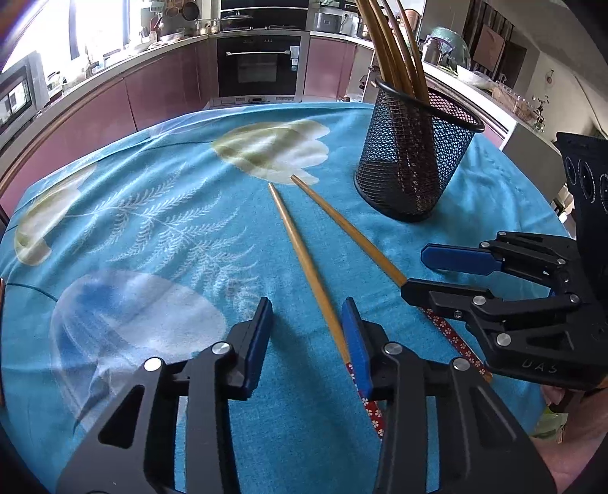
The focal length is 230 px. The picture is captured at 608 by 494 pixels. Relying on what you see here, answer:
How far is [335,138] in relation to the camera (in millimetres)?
246

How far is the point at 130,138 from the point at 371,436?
37.8 cm

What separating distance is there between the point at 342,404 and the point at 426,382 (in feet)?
0.19

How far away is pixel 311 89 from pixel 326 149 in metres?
2.20

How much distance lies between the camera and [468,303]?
3.85 inches

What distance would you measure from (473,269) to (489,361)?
0.08 m

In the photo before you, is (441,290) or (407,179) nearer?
(441,290)

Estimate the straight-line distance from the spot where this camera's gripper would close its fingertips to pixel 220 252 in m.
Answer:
0.07

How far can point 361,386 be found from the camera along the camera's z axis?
0.07 meters

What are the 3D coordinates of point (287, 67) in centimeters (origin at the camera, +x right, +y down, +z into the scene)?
(-17.6, -164.2, 169.8)

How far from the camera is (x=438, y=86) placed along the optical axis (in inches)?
25.02

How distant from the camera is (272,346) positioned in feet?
0.38

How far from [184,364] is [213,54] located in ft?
7.78

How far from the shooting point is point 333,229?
167mm

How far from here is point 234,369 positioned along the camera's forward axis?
7.2 cm

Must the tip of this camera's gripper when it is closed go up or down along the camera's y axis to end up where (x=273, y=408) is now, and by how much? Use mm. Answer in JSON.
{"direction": "down", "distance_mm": 47}

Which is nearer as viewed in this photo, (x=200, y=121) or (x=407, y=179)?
(x=407, y=179)

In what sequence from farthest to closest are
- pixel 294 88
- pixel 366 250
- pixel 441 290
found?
pixel 294 88 → pixel 366 250 → pixel 441 290

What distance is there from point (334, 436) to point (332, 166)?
212 mm

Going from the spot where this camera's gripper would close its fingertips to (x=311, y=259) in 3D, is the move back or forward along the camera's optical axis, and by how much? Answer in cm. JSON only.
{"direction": "forward", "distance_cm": 2.0}

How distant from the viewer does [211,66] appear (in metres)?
1.54

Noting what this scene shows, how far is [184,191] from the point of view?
17.3 cm

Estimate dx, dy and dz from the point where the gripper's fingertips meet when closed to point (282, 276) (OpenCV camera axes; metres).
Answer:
(-0.014, -0.016, 0.011)

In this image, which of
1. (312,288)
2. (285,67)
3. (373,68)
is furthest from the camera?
(285,67)

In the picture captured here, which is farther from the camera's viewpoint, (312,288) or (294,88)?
(294,88)

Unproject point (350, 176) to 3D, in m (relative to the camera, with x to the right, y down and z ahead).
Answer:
(0.041, -0.063, 0.207)

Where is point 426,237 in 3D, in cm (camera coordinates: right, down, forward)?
(9.8, -0.7, 17.3)
